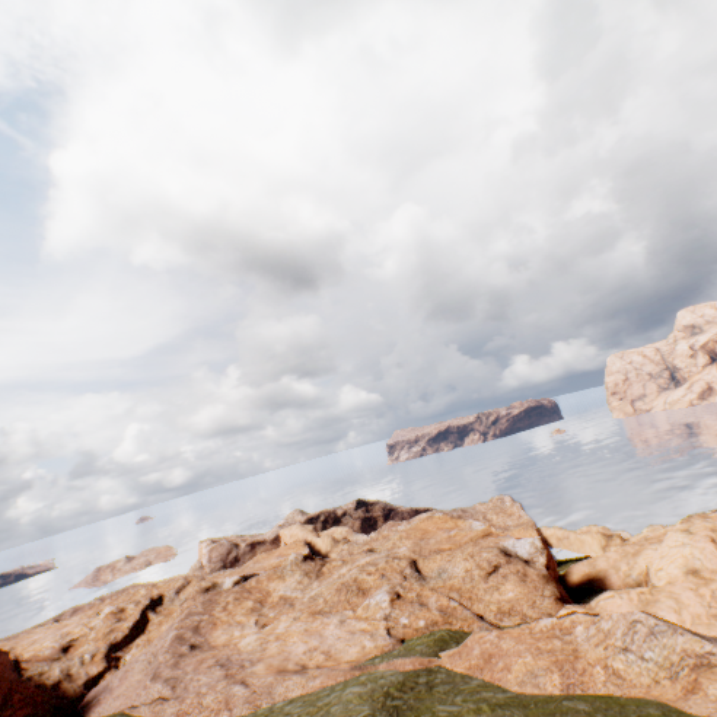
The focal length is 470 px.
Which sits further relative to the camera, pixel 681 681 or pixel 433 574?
pixel 433 574

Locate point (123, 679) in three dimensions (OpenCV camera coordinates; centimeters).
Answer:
(-2158, 3012, 4464)

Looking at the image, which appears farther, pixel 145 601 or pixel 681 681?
pixel 145 601

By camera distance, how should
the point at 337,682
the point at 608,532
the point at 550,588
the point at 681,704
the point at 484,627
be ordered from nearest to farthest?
the point at 681,704
the point at 337,682
the point at 484,627
the point at 550,588
the point at 608,532

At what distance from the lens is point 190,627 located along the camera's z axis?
4681 cm

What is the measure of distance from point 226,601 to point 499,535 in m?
31.3

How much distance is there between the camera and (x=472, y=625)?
110ft

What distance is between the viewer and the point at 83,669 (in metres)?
50.1

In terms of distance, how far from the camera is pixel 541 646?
75.5ft

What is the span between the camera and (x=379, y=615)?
37536mm

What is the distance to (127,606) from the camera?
64259 millimetres

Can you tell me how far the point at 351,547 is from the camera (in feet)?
232

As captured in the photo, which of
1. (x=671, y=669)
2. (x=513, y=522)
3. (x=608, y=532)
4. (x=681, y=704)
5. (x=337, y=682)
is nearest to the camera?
(x=681, y=704)

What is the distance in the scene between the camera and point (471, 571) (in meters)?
41.8

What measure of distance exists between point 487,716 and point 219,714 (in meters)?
18.3

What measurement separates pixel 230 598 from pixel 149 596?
19.9 meters

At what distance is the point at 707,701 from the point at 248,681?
26.2m

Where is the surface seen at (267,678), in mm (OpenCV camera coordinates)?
(-5706, 20813, 30362)

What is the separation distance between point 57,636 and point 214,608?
82.3ft

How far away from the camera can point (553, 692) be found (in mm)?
19485

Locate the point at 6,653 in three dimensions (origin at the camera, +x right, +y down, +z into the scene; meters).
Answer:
(-31.09, 26.59, 43.58)

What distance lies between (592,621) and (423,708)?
941cm
